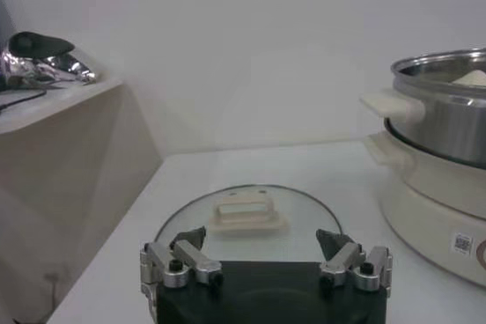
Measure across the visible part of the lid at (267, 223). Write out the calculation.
Physical span ≈ 28.5 cm
Opposite edges: (165, 223), (338, 223)
Apparent span = 338 − 165 = 173 px
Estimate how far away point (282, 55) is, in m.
0.634
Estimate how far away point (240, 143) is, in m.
0.730
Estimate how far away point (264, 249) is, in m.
0.417
